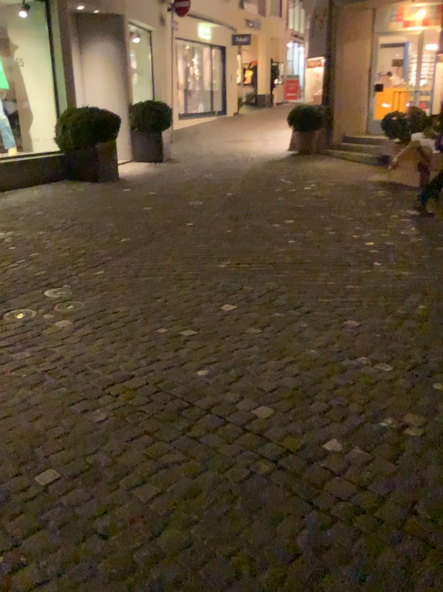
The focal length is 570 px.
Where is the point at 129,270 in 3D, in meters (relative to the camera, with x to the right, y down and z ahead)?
(-0.76, -0.21, 4.76)

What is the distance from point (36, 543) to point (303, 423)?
1.20 m

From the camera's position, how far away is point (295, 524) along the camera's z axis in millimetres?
1919

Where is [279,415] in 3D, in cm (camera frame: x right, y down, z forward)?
(26, 54, 258)

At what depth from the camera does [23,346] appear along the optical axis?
333 cm

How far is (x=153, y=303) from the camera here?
4.00m

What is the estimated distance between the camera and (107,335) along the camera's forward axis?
3.46 metres

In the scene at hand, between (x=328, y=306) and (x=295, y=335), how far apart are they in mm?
594

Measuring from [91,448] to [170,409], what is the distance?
1.40 feet

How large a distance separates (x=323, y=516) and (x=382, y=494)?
26 cm

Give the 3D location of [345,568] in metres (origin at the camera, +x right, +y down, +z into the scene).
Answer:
(0.37, 0.83, 1.73)

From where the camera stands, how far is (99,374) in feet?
9.77

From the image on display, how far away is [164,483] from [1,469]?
2.14 feet

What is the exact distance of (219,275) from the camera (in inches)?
181

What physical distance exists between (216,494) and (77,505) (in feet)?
1.61

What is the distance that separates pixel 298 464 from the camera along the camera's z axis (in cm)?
223

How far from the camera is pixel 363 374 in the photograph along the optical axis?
2955mm

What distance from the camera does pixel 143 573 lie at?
5.62 feet
